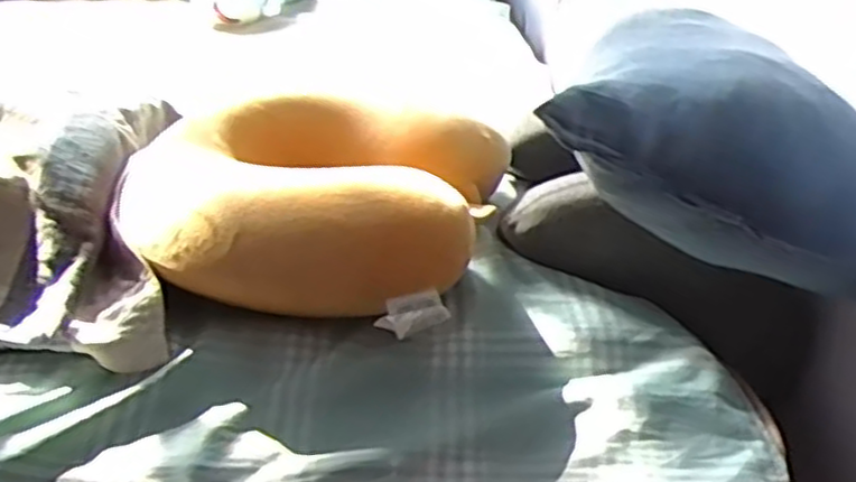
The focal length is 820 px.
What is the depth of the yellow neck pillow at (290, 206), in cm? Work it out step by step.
Endpoints: (124, 174), (477, 231)
Real size ≈ 27.0 cm
Apparent size = sqrt((477 - 124)^2 + (231 - 174)^2) = 358 px
Distance = focal length * real size / apparent size = 820 * 27.0 / 358 = 61.8 cm
